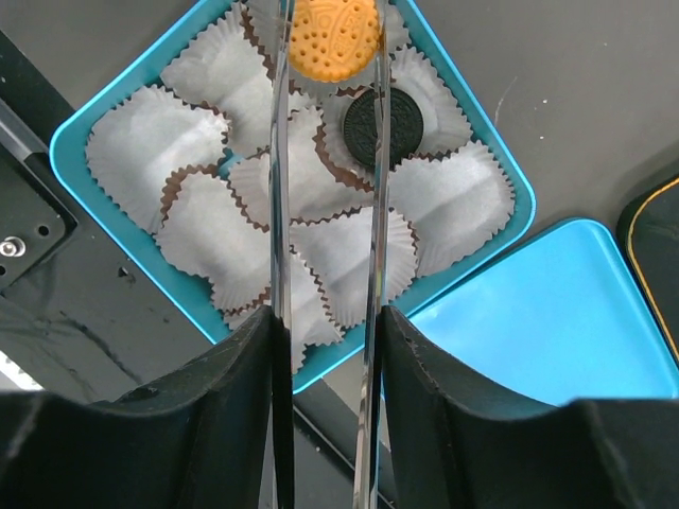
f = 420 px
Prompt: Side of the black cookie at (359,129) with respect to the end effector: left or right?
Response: For the black cookie at (359,129), it's right.

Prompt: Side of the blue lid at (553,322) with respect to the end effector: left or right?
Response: For the blue lid at (553,322), it's right.

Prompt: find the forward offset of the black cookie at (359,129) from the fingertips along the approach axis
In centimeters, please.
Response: Looks like 12.7 centimeters.

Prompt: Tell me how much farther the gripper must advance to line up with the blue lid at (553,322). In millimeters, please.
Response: Around 70 millimeters to go.

